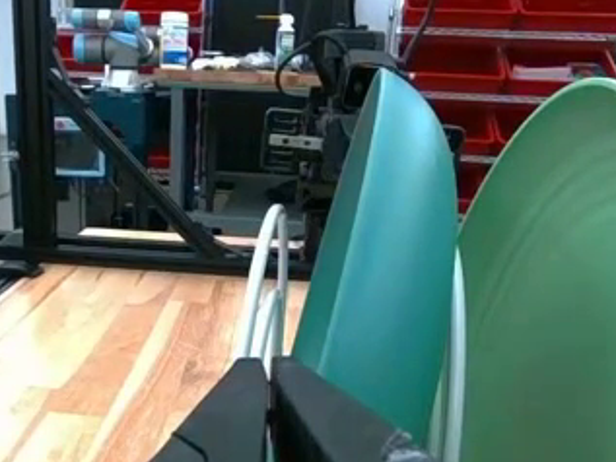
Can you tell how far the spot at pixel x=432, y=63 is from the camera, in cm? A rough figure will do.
About 356cm.
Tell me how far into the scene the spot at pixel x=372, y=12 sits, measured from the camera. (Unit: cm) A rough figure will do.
About 357cm.
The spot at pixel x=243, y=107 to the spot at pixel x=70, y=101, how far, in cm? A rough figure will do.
About 233cm.
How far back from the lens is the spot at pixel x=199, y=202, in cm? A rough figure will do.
About 305cm.
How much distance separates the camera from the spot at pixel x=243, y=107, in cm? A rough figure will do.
About 300cm.
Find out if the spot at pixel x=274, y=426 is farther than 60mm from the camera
Yep.
